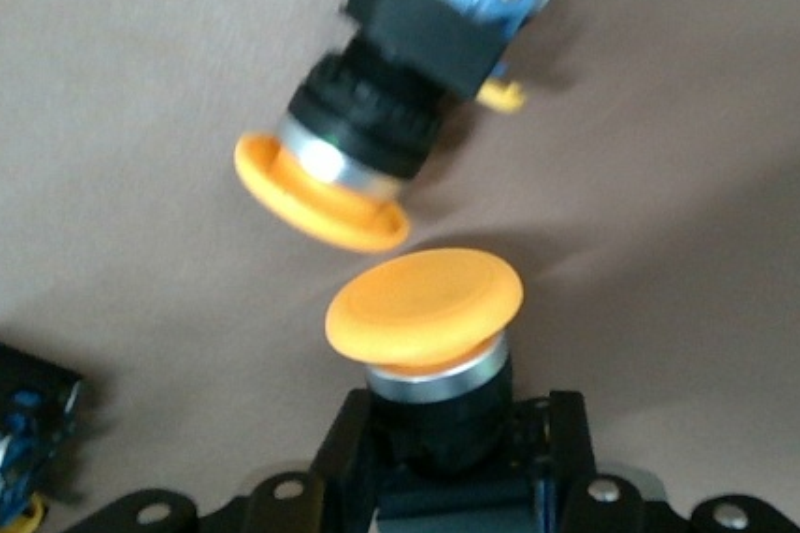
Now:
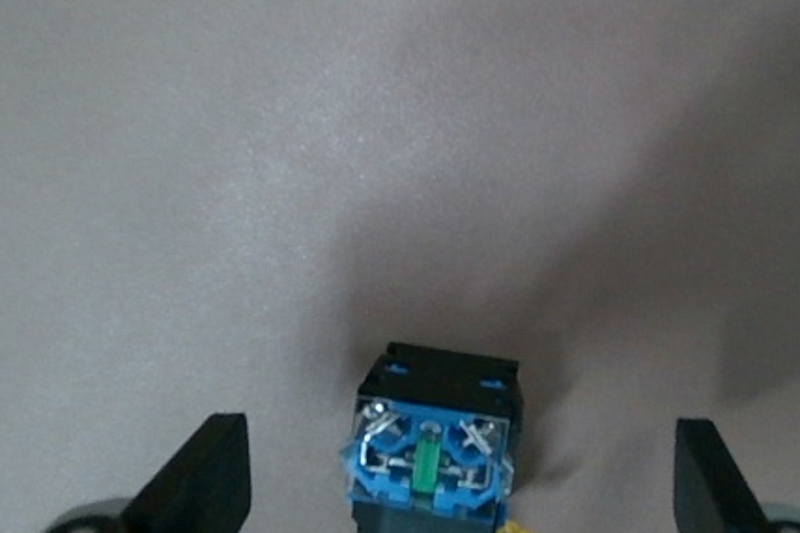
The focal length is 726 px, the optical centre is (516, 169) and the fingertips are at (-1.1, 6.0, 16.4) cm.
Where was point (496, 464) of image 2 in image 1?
out of view
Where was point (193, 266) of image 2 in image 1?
out of view
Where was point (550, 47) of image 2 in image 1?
out of view
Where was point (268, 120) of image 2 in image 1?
out of view
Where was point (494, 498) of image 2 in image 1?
[520, 15]
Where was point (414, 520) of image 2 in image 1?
[419, 4]
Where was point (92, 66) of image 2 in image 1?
out of view
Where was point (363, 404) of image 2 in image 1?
out of view
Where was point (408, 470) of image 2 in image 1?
out of view
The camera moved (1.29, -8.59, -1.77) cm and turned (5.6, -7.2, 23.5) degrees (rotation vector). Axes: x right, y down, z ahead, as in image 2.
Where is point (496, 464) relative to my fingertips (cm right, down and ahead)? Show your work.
Same point in image 1: out of view, so can't triangulate
Depth by eye ≈ 15.1 cm
Right of the camera = (x − centre x) × depth / focal length = (496 − 516) × 15.1 / 726 = -0.4 cm
Down from the camera = (y − centre y) × depth / focal length = (464 − 169) × 15.1 / 726 = 6.1 cm
Offset = (right, down, depth) − fingertips = (-0.4, 6.1, 15.1) − (-1.1, 6.0, 16.4) = (0.7, 0.1, -1.3) cm
Between the fingers? yes
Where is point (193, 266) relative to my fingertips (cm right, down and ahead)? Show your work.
Same point in image 1: out of view, so can't triangulate
Depth by eye ≈ 17.9 cm
Right of the camera = (x − centre x) × depth / focal length = (193 − 516) × 17.9 / 726 = -8.0 cm
Down from the camera = (y − centre y) × depth / focal length = (266 − 169) × 17.9 / 726 = 2.4 cm
Offset = (right, down, depth) − fingertips = (-8.0, 2.4, 17.9) − (-1.1, 6.0, 16.4) = (-6.9, -3.6, 1.5) cm
Between the fingers? no
